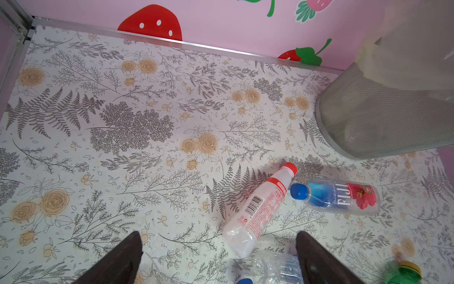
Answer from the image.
Q1. Relative to my gripper, is the bin seen at (381, 117) on the left or the right?
A1. That's right.

Q2. In the approach direction, what's the distance between the fingertips and the bin seen at (381, 117)? I need it in cm.
A2. That'd be 22.4 centimetres.

